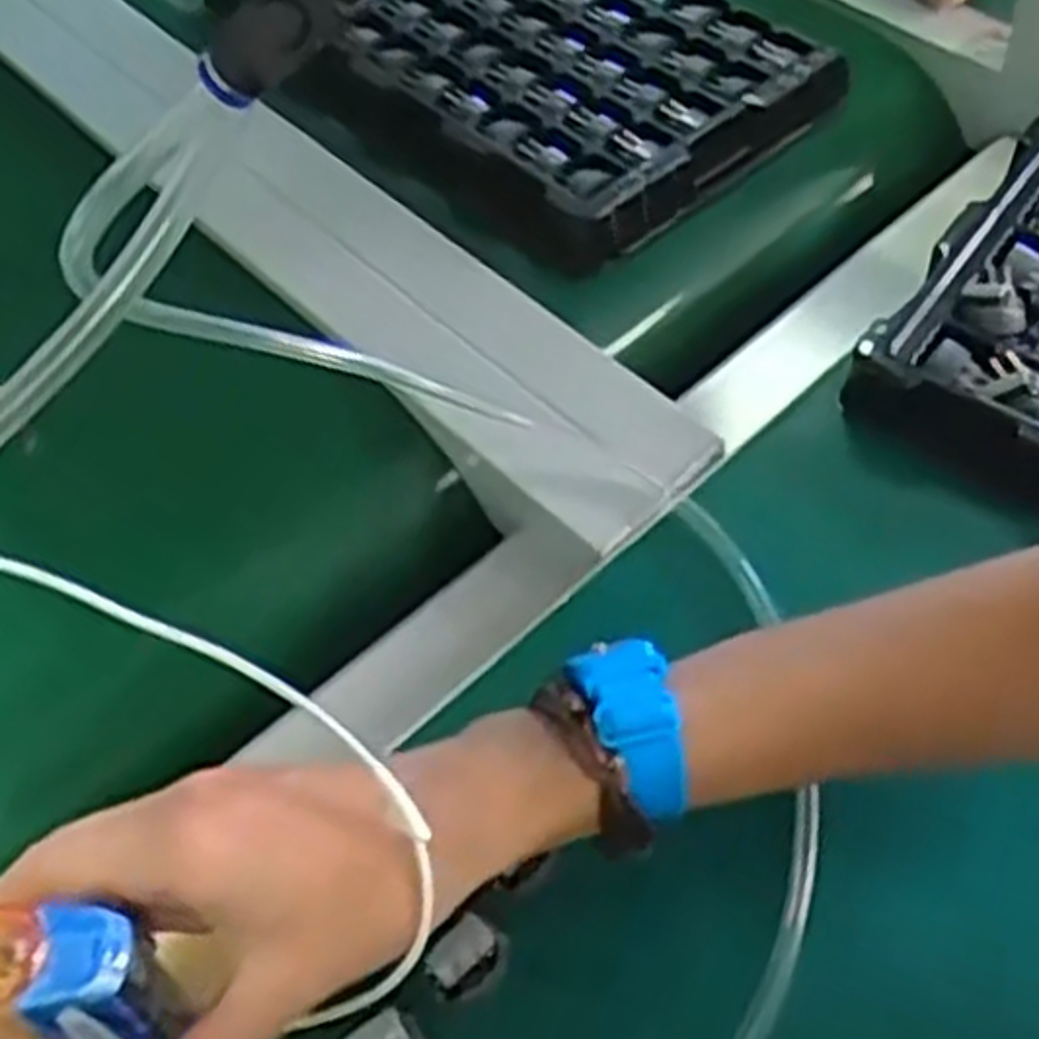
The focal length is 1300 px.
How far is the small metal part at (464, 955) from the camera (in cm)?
41.8
